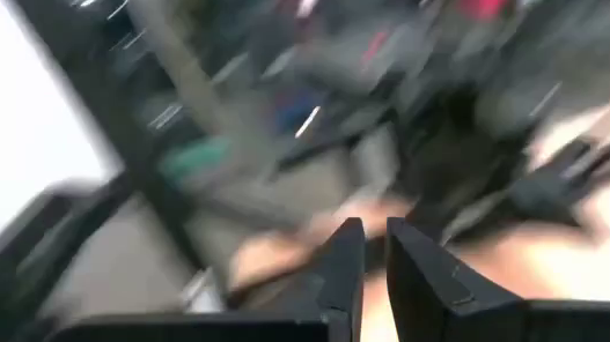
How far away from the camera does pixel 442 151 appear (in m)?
0.386

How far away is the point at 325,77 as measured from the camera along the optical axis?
1042 mm

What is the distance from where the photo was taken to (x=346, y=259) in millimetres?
75

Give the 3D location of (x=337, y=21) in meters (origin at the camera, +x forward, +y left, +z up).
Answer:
(2.872, -0.256, 1.158)

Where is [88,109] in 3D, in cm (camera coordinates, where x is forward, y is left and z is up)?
(37.7, 20.8, 6.0)

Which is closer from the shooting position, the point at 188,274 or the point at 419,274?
the point at 419,274

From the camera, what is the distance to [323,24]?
2.883m

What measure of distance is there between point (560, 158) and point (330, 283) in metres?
0.381

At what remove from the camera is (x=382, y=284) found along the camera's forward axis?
539 mm

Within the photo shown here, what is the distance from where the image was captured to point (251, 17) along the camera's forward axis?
2.847m

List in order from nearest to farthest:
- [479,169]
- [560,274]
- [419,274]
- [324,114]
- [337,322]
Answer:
[337,322] < [419,274] < [479,169] < [560,274] < [324,114]

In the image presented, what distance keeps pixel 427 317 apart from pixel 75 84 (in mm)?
398

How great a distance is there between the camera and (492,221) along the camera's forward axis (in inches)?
13.12

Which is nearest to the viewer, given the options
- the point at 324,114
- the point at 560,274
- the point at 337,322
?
the point at 337,322

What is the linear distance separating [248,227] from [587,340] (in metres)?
0.507

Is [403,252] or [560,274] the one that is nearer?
[403,252]

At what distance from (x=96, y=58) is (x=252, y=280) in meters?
0.391

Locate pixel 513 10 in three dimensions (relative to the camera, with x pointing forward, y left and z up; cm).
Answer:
(197.9, -116.1, 89.4)

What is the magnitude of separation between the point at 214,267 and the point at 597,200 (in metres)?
0.585

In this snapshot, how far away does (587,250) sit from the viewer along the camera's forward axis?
0.472 m

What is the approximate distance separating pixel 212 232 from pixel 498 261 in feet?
1.287

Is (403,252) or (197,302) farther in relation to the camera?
(197,302)

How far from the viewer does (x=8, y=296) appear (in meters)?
0.496
